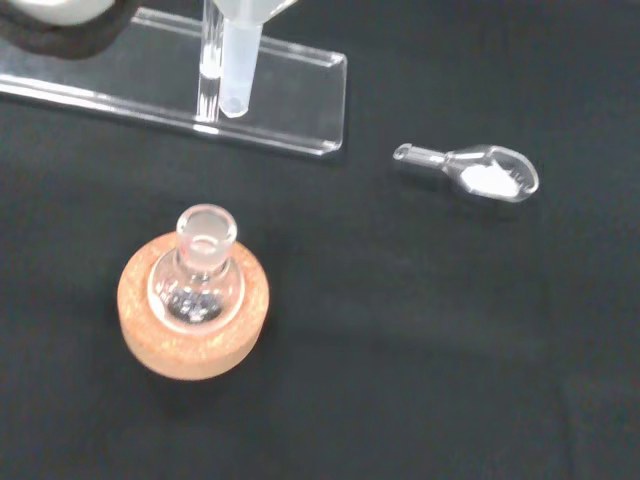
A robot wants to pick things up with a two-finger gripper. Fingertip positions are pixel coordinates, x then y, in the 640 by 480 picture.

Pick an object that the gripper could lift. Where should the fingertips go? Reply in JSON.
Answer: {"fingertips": [[145, 222], [270, 261]]}

